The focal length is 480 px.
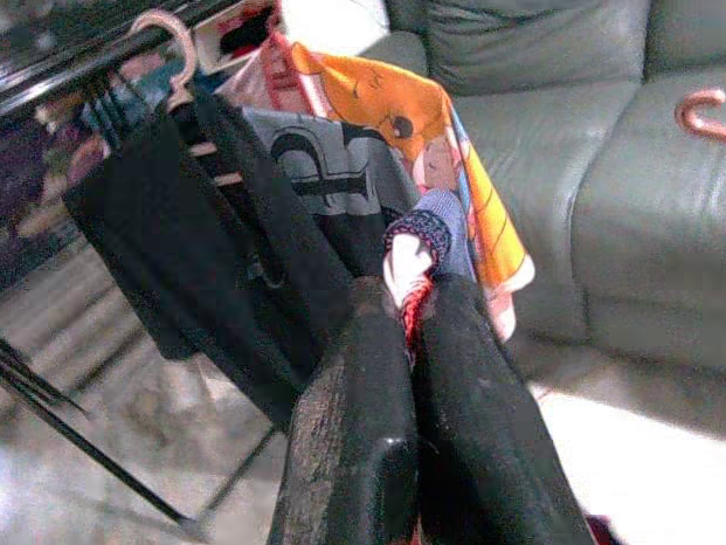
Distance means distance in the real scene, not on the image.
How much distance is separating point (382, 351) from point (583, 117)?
954 mm

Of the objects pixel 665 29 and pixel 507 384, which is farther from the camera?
pixel 665 29

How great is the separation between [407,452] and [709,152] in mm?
796

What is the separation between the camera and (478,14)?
1.059 meters

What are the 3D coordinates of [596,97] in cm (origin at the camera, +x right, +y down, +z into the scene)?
(46.1, -34.4, 92.7)

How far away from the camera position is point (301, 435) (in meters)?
0.062

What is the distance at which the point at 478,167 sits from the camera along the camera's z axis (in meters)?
0.469

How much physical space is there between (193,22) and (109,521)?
106.6cm

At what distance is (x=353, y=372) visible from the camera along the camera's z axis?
6.4 centimetres

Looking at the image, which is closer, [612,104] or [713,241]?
[713,241]

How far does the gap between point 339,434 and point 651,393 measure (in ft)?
3.299

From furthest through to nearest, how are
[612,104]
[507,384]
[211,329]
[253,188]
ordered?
[612,104]
[211,329]
[253,188]
[507,384]

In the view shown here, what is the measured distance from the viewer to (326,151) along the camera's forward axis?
500mm

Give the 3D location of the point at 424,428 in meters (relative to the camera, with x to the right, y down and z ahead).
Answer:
(0.008, 0.020, 0.062)

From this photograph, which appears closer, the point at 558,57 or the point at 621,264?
the point at 621,264

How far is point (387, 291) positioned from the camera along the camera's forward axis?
0.086 m

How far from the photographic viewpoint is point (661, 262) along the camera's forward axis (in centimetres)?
64.2

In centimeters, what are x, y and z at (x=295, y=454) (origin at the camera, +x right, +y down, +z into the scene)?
(-0.9, 2.3, 6.1)

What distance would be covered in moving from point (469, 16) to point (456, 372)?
119.4 centimetres

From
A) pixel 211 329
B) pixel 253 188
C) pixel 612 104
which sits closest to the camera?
pixel 253 188

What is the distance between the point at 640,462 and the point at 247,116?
83.2 centimetres

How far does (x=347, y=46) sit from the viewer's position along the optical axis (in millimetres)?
1144

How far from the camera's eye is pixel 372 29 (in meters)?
1.208
